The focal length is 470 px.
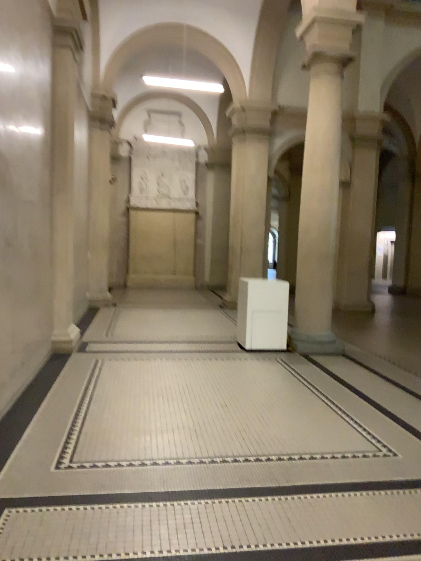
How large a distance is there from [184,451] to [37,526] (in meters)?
1.15

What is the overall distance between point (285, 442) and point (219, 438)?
19.7 inches

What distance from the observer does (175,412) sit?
13.3 feet

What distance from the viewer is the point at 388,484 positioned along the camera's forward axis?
294 centimetres

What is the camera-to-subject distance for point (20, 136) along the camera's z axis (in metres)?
4.10

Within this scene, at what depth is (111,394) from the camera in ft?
14.5

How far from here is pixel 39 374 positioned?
195 inches

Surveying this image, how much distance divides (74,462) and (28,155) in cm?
277

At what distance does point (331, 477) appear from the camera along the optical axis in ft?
9.86

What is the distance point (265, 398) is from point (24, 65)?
3694 millimetres

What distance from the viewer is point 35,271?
484cm

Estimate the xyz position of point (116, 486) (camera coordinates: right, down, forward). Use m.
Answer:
(-0.58, 1.26, 2.81)

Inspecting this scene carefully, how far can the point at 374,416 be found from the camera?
13.5ft

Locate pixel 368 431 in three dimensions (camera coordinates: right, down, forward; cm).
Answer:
(127, 124, 378)

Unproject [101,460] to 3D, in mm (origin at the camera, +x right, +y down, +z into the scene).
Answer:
(-747, 1226, 3143)

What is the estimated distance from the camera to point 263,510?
261cm

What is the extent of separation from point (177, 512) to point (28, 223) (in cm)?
312
